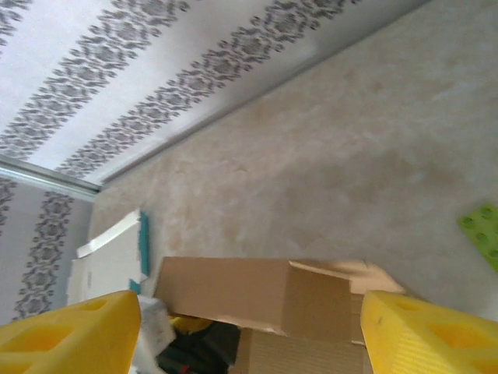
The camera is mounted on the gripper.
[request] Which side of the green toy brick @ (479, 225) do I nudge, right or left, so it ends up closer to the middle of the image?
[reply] right
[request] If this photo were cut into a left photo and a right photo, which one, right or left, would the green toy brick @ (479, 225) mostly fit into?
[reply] right
